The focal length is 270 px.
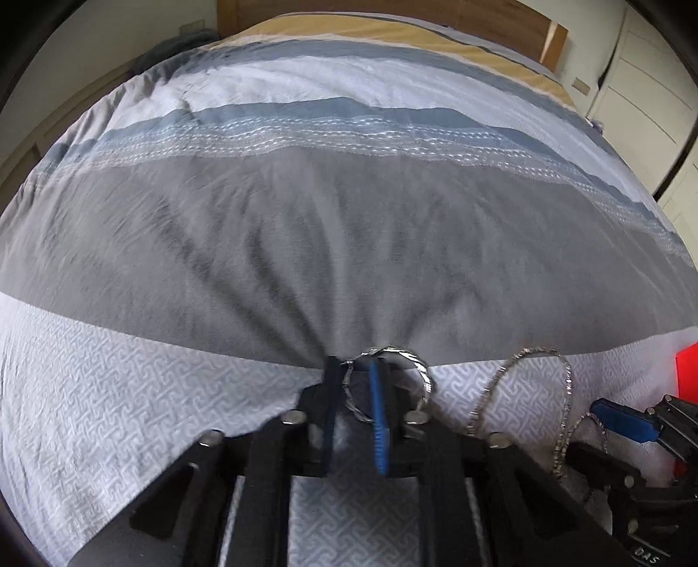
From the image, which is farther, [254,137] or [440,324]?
[254,137]

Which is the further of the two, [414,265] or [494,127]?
[494,127]

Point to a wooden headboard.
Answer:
[407, 6]

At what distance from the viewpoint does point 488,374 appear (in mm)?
102

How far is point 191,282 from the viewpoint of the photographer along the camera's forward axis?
0.365 ft

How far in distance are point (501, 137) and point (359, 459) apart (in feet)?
1.020

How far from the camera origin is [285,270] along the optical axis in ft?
0.395

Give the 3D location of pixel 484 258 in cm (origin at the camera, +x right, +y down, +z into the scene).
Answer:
(7.1, -2.1, 13.4)

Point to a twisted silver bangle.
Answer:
(418, 364)

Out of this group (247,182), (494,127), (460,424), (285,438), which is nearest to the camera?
(285,438)

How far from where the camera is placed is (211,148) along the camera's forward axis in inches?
6.74

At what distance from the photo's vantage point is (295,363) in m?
0.100

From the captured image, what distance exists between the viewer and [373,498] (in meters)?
0.076

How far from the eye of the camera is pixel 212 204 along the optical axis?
0.138 meters

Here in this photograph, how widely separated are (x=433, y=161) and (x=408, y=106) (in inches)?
4.67

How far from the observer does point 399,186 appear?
158mm

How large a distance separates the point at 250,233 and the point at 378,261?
0.220 ft

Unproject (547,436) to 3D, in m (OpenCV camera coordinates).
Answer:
(0.088, 0.063, 0.087)

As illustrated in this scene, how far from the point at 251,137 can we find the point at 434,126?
16.7 centimetres
